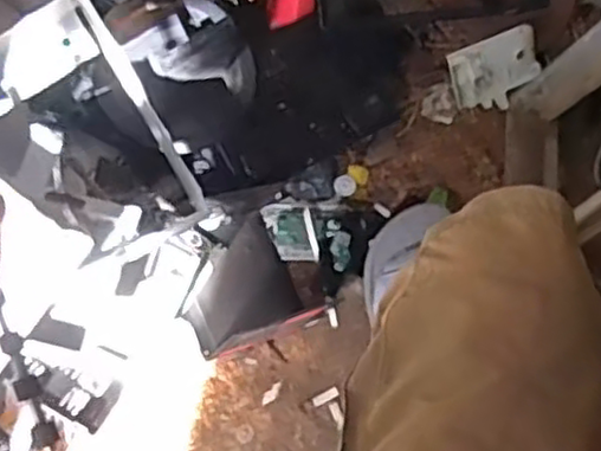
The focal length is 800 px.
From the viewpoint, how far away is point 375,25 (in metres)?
0.96

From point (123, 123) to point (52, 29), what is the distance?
7.11 inches

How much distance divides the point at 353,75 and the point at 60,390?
46.7 cm

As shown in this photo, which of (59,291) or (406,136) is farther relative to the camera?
(406,136)

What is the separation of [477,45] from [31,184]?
0.50m

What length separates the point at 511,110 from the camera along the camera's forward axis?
0.96 m

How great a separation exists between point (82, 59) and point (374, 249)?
384mm

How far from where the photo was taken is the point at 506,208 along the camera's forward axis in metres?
0.44

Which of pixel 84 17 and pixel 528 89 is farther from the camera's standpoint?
pixel 528 89

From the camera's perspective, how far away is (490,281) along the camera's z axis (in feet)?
1.33

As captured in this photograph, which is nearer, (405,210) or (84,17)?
(84,17)

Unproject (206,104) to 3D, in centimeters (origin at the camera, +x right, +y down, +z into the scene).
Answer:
(-9.9, -13.1, 89.1)

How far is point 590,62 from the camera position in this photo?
80.3cm

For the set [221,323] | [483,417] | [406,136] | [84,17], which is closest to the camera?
[483,417]

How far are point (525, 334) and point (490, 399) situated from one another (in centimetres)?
3.8

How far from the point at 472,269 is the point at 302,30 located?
57.7 centimetres

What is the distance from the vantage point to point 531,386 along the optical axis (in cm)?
39.3

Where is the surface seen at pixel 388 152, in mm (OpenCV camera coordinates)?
(109, -89, 970)

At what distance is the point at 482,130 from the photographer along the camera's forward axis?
97.1 centimetres

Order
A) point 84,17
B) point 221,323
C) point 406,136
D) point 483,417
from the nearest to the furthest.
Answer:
point 483,417
point 84,17
point 221,323
point 406,136

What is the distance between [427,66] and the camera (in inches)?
38.98

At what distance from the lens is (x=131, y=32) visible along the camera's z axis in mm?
850

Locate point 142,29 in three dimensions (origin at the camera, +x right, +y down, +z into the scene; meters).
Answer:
(-0.159, -0.201, 0.852)
